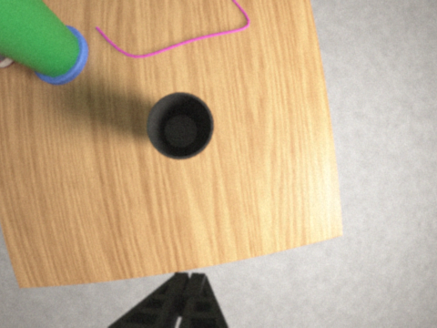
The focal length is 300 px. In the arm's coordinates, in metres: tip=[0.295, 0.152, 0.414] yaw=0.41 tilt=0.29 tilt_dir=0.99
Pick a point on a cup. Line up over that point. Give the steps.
Cup: pixel (180, 126)
Going straight down, the gripper lands at: (183, 186)
Error right in the picture ≈ -0.003 m
Error up in the picture ≈ 0.086 m
Picture right, in the arm's axes = (cos(yaw), sin(yaw)) = (cos(0.41), sin(0.41)) = (0.917, 0.399)
Picture up, in the arm's axes = (-sin(yaw), cos(yaw)) = (-0.399, 0.917)
Move = error right * picture right + error up * picture up = -0.003 * (0.917, 0.399) + 0.086 * (-0.399, 0.917) = (-0.037, 0.078) m
New position = tip + move = (0.295, 0.152) + (-0.037, 0.078) = (0.258, 0.230) m
Distance to move = sqrt((-0.037)^2 + 0.078^2) = 0.086 m
Already lined up (within 0.02 m)? 0.086 >= 0.02, so no
